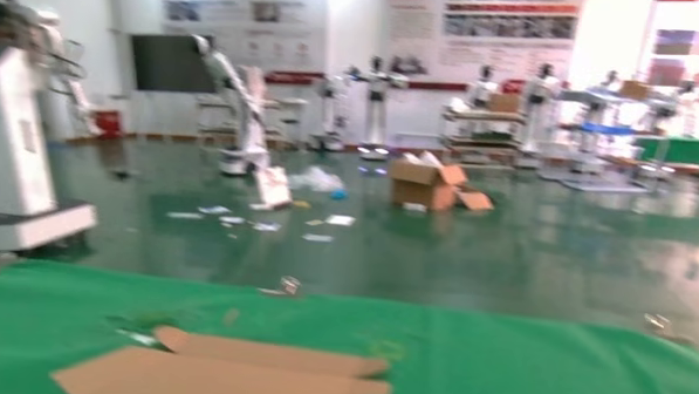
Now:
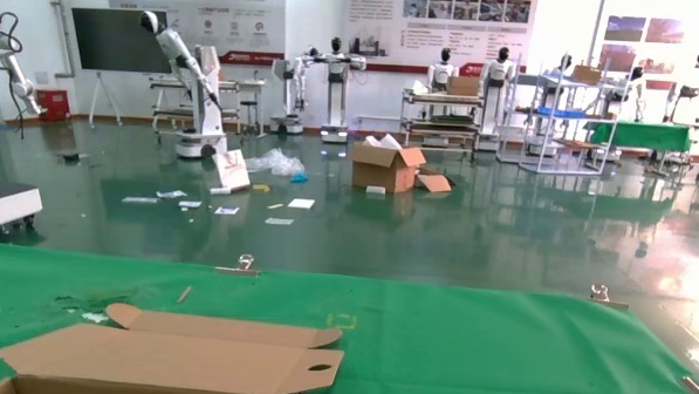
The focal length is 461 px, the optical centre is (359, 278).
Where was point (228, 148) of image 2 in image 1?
[269, 165]
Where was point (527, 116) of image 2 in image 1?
[570, 133]
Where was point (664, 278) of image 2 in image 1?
out of view
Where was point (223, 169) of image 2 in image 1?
[263, 185]
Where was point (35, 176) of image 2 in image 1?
[89, 192]
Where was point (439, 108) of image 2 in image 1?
[480, 125]
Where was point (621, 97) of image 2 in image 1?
[671, 113]
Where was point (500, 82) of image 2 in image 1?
[542, 99]
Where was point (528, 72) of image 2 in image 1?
[571, 88]
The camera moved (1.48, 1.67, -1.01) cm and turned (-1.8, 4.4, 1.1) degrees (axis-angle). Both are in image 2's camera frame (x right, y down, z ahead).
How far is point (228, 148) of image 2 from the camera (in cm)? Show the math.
In image 1: (269, 165)
Lens distortion: small
Without the rotation = (269, 165) rotated by (1.8, -4.4, -1.1) degrees = (228, 149)
Parallax in y = 149 - 148 = 1 px, too small to triangulate
Depth ≈ 501.5 cm
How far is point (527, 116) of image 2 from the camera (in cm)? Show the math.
In image 1: (570, 133)
Lens distortion: small
Without the rotation = (570, 133) rotated by (1.8, -4.4, -1.1) degrees = (528, 118)
Parallax in y = 118 - 116 = 2 px, too small to triangulate
Depth ≈ 529.5 cm
